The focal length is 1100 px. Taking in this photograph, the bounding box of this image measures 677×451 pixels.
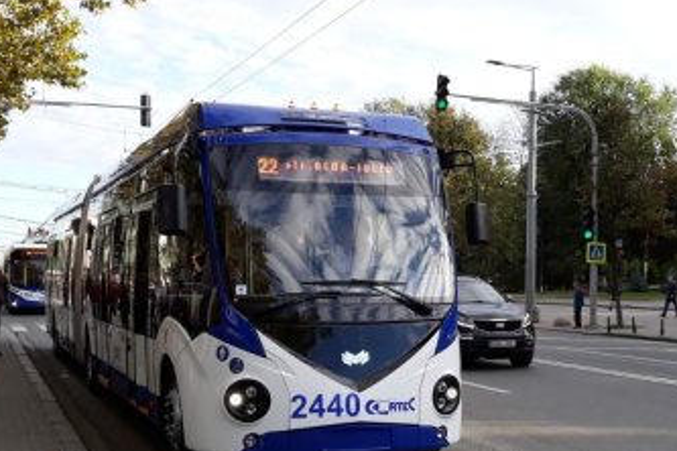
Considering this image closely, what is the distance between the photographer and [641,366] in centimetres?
2016

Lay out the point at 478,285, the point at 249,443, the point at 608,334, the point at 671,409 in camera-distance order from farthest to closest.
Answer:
1. the point at 608,334
2. the point at 478,285
3. the point at 671,409
4. the point at 249,443

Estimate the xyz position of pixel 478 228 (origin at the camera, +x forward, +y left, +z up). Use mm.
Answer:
(9963, -1271, -29)

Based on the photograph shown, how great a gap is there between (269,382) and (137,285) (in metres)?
3.49

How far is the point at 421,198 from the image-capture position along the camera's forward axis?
9412 mm

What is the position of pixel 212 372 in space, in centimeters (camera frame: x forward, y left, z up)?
(844, 97, -114)

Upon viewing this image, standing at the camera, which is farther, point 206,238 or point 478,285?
point 478,285

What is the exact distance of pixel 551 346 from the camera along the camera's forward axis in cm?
2699

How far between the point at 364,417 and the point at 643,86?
2881 inches

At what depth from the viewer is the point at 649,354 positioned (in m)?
24.2

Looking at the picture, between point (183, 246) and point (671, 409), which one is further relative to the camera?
point (671, 409)

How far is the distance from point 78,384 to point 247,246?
931 centimetres

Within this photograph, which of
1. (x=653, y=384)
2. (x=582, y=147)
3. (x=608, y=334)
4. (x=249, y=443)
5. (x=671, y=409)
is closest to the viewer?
(x=249, y=443)

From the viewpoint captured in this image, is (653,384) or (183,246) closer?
(183,246)

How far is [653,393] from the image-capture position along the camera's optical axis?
15.3m

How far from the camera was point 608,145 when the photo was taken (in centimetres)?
3851

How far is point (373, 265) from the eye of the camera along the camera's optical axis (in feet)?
29.2

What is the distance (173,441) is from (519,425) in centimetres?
432

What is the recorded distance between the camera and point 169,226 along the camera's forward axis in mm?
8814

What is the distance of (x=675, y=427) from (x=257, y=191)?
18.7 ft

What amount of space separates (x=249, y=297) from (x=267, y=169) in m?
1.15

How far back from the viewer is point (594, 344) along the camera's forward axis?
28442 millimetres

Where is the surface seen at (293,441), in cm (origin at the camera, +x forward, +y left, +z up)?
(836, 34, -166)
